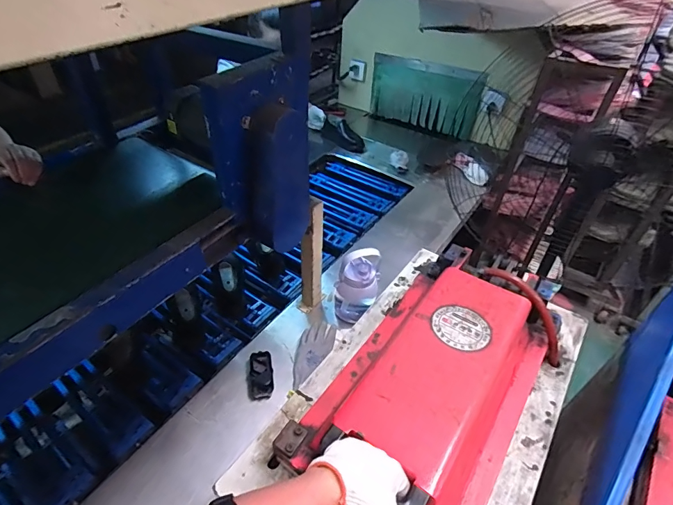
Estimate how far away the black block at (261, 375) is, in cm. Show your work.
Endpoints: (258, 351), (261, 400)
Physical size ~ 11.3 cm
Size in pixels = sqrt((261 - 258)**2 + (400 - 351)**2) = 49 px
Focal length ~ 390 px
Distance = focal length * physical size / size in pixels = 390 * 11.3 / 49 = 89.9 cm
